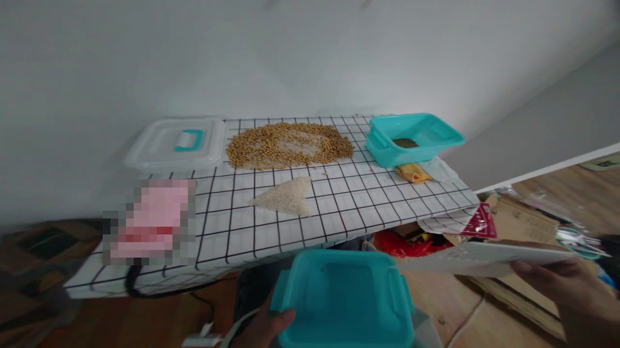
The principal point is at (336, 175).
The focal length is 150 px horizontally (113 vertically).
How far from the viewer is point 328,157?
1.225 feet

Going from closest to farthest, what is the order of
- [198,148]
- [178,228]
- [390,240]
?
1. [178,228]
2. [198,148]
3. [390,240]

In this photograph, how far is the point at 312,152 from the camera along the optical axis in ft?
1.206

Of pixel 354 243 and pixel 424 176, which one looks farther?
pixel 354 243

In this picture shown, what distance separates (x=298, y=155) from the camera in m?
0.358

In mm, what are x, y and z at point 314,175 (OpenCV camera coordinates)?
(-48, 1, 342)

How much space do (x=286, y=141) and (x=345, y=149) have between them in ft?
0.475

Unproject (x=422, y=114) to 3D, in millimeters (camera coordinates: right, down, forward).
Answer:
(223, -208, 395)

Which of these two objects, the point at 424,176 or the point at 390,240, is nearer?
the point at 424,176

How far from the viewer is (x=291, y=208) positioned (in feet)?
0.934

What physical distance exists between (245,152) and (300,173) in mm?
138

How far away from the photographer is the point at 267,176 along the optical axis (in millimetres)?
327

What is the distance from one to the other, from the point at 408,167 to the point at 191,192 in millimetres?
453

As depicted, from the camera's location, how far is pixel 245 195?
0.292 metres

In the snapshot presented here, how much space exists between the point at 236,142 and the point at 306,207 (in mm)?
268

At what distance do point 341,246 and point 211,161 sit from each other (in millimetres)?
432

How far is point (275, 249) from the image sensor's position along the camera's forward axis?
9.63 inches

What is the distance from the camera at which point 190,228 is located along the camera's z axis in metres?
0.268

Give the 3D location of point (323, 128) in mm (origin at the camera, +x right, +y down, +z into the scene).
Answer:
(-35, -180, 444)

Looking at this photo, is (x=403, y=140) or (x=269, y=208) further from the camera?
(x=403, y=140)

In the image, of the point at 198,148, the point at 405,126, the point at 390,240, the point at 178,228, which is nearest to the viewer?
the point at 178,228

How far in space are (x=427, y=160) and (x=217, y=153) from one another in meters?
0.503

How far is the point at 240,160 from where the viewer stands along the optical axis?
336 millimetres
